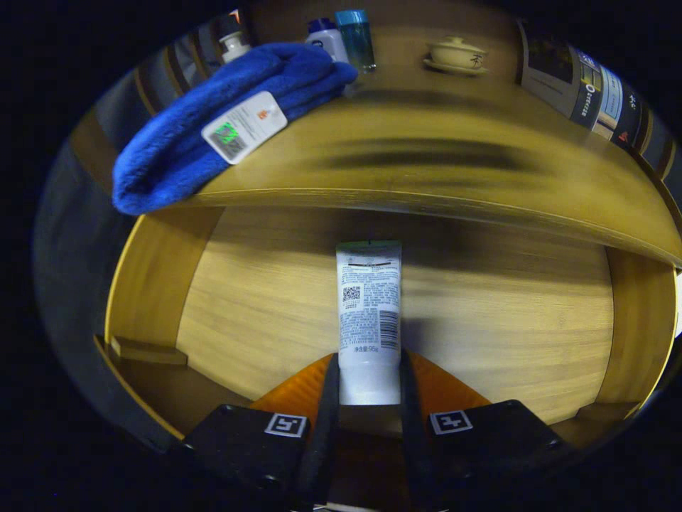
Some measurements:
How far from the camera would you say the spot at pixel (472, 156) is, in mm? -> It's about 108mm away.
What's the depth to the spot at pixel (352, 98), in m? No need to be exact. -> Its depth is about 0.17m.
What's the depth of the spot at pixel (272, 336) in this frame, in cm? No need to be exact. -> Its depth is about 19cm.
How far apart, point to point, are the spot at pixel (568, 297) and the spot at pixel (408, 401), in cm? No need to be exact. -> The distance is about 20cm.
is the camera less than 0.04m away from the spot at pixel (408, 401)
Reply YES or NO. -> NO
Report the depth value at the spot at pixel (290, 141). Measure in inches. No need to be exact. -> Roughly 6in.
